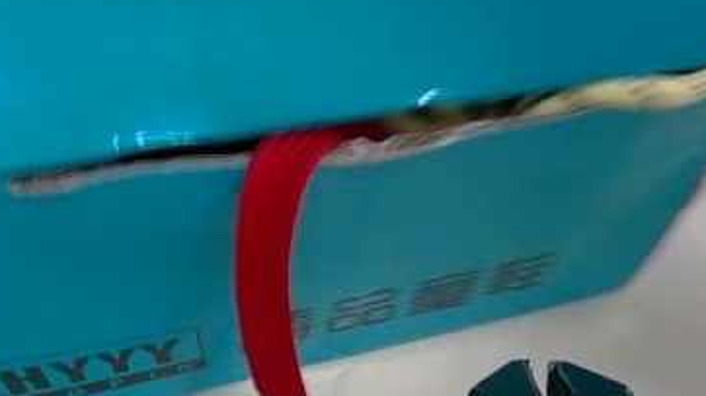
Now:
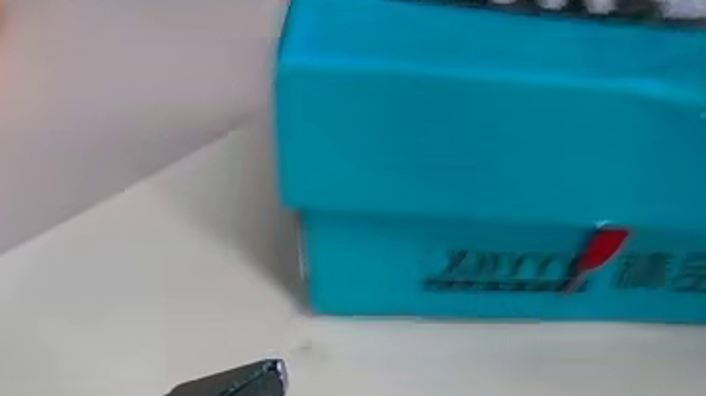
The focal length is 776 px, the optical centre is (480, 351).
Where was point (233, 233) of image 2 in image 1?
out of view
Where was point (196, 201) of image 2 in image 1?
out of view
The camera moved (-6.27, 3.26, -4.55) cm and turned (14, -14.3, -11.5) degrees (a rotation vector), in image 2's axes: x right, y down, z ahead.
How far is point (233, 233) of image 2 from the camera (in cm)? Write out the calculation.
Match in image 1: out of view, so can't triangulate
Depth by eye ≈ 24.2 cm
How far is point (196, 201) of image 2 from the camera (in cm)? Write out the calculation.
Match in image 1: out of view, so can't triangulate
Depth by eye ≈ 24.9 cm
